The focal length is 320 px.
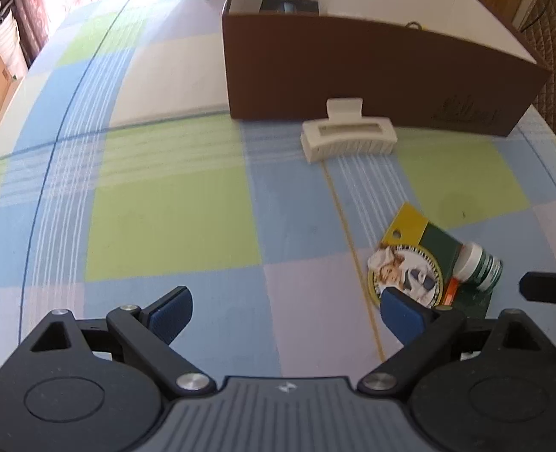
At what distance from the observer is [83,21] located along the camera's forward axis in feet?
1.461

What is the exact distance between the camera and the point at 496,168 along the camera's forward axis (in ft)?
0.976

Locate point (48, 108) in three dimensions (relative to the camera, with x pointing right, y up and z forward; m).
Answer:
(-0.312, 0.154, 0.327)

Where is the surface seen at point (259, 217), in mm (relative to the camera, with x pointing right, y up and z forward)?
(-15, 7, 263)

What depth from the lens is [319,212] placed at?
266mm

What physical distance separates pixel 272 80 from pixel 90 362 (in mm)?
263

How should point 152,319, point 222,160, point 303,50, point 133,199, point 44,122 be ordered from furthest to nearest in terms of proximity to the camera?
point 44,122
point 222,160
point 133,199
point 303,50
point 152,319

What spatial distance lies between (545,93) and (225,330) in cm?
99.7

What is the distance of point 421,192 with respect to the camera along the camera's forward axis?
0.278 metres

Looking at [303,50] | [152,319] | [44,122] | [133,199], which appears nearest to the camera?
[152,319]

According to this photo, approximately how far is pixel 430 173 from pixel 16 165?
470mm

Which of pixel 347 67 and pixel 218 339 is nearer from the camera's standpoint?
pixel 218 339

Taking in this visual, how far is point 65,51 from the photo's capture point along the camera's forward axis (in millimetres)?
393

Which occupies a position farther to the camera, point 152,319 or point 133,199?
point 133,199

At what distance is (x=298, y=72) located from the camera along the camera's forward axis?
0.257m

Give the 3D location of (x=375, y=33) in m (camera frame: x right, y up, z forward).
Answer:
(0.079, 0.156, 0.217)

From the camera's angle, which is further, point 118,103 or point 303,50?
point 118,103

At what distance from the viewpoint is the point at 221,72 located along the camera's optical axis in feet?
1.160

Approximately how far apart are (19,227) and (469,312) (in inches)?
16.93

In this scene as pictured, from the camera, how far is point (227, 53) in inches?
9.32

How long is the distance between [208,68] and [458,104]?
0.297 meters

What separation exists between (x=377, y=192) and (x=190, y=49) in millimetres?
316

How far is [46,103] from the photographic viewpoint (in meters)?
0.332
